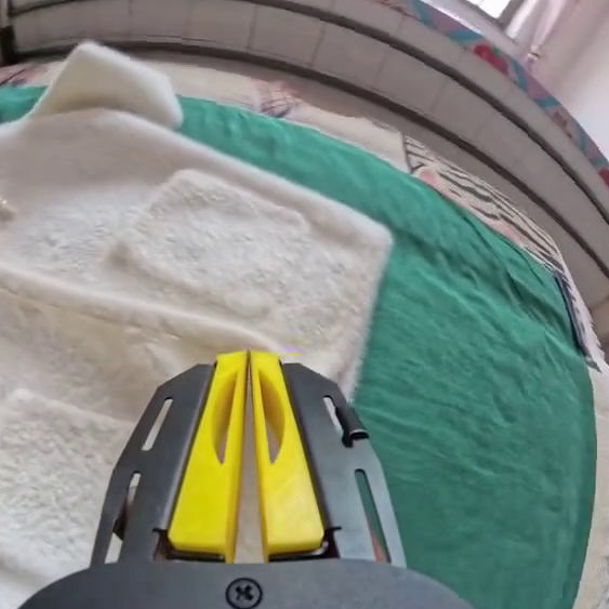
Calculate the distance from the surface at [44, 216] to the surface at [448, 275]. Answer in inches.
21.1 inches
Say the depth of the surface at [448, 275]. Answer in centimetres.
44.6 centimetres
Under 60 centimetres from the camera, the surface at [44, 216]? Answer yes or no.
Yes
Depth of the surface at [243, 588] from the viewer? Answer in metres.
0.037 metres
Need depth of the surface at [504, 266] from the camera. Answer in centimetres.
51.6 centimetres
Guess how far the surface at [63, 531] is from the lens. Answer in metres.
0.133 metres
